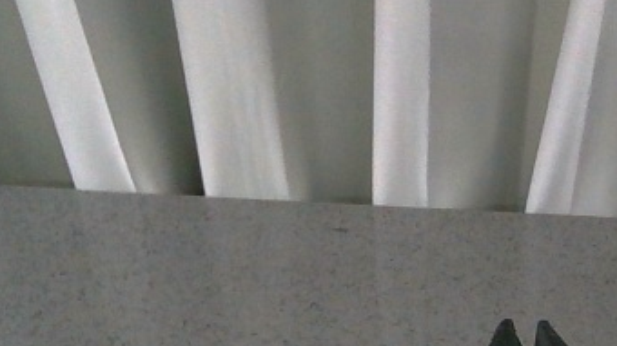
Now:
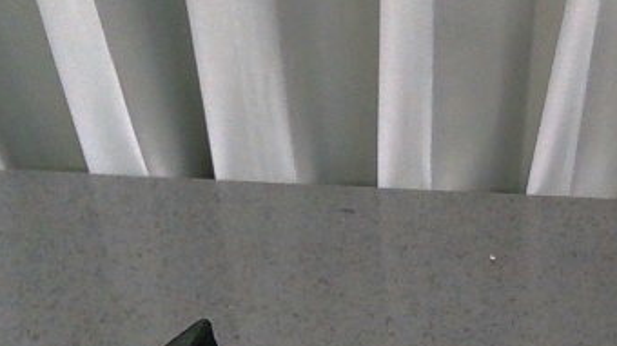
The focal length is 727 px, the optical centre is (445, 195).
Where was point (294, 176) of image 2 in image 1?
[286, 193]
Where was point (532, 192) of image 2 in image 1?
[531, 211]
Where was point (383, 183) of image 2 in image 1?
[378, 201]
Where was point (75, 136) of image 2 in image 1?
[60, 149]
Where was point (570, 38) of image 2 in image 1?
[572, 54]
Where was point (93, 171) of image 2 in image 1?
[79, 187]
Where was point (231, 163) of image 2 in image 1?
[221, 179]
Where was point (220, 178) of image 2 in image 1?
[210, 194]
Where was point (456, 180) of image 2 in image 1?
[453, 197]
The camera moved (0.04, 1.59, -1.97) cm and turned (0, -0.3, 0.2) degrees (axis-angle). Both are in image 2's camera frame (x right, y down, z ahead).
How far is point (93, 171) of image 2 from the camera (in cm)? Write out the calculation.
In image 1: (79, 187)
Lens distortion: small
Corrected for the turn = (79, 187) rotated by (0, 0.3, -0.2) degrees = (84, 188)
Disparity in y = 188 - 171 = 17 px
Pixels from centre = 188 - 195 = -7 px
Depth = (focal length · move down - pixels from centre · move ahead) / disparity = (727 · 1.59 - (-7) · (-1.97)) / 17 = (1155.93 - 13.79) / 17 = 1142.14 / 17 = 67.2 cm
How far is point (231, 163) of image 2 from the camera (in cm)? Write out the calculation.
In image 1: (221, 179)
Lens distortion: small
Corrected for the turn = (221, 179) rotated by (0, 0.3, -0.2) degrees = (225, 180)
Disparity in y = 180 - 163 = 17 px
Pixels from centre = 180 - 195 = -15 px
Depth = (focal length · move down - pixels from centre · move ahead) / disparity = (727 · 1.59 - (-15) · (-1.97)) / 17 = (1155.93 - 29.55) / 17 = 1126.38 / 17 = 66.3 cm
